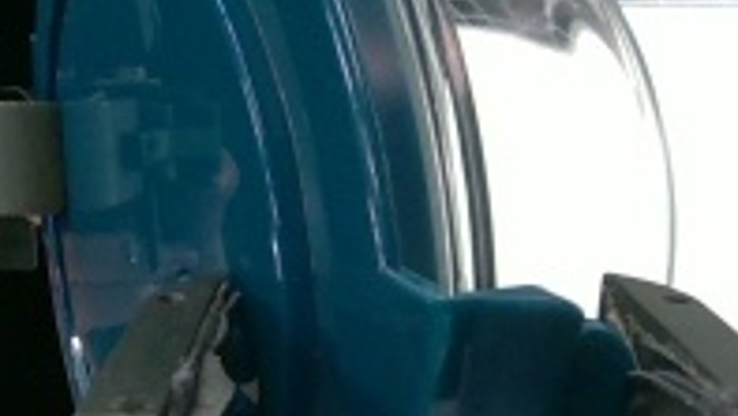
From where the picture was taken, the point at [372, 16] is about 3.3 inches away.
Measured from the camera, the point at [305, 361] is 3.5 inches away.
The point at [305, 361] and the point at [286, 241] are 0.5 inches apart.
Relative to the camera, the point at [436, 46] sits at a depth of 3.4 inches.
From the camera's viewpoint, the farther of the point at [286, 241] and the point at [61, 110] is the point at [61, 110].
The point at [391, 129] lies at roughly 3.2 inches from the camera.
The camera depth at the point at [657, 350] is 3.3 inches.
